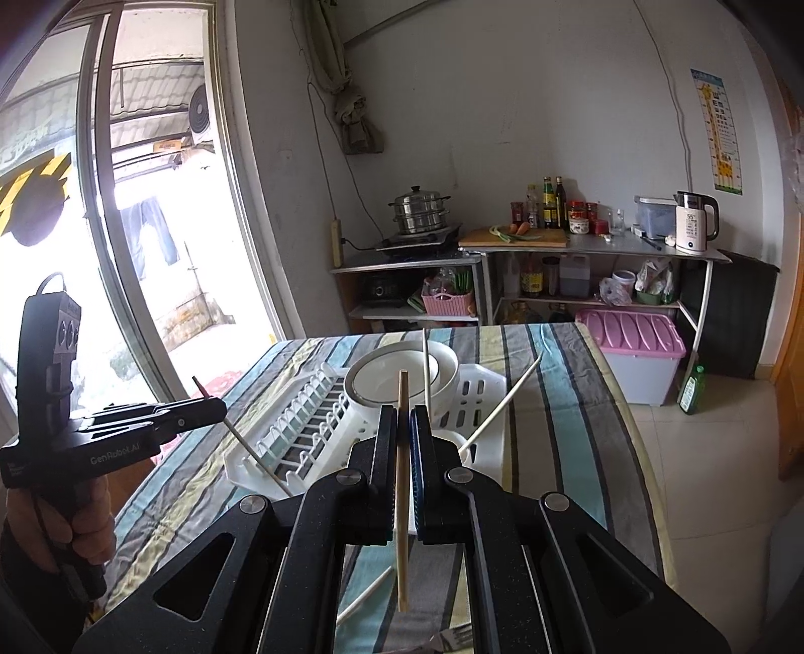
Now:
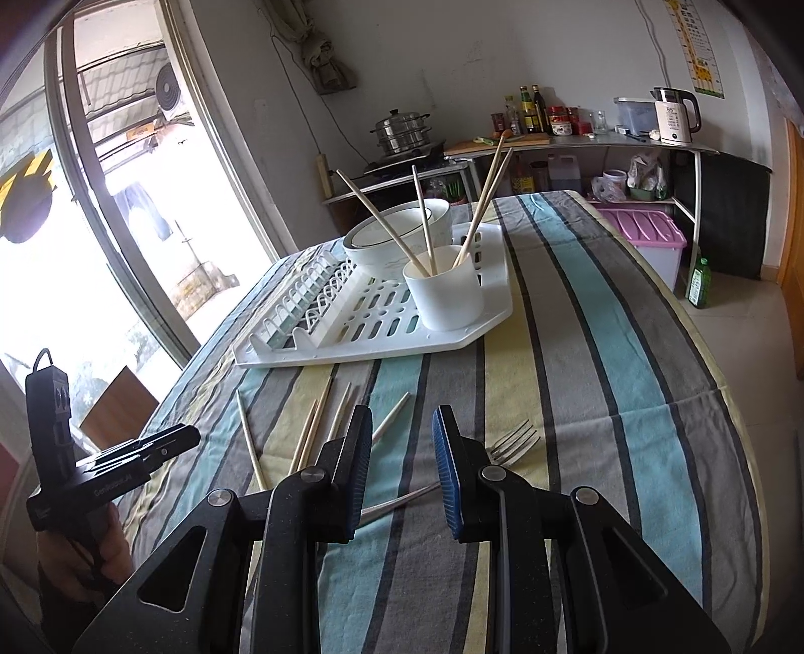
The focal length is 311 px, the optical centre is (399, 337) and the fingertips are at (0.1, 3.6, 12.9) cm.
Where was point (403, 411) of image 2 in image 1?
[384, 584]
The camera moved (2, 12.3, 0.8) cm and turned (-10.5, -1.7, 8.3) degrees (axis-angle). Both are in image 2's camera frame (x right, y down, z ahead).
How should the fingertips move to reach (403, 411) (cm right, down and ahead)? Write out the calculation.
In image 1: (384, 584)
Lens distortion: too large to triangulate
Estimated depth: about 25.3 cm
Right of the camera = (x - centre x) * depth / focal length = (403 - 399) * 25.3 / 311 = 0.3 cm
Down from the camera = (y - centre y) * depth / focal length = (411 - 337) * 25.3 / 311 = 6.0 cm
From the fingertips = (right, down, depth) - fingertips = (0.3, 6.0, 25.3) - (0.1, 3.6, 12.9) = (0.2, 2.4, 12.4) cm
Between the fingers? no
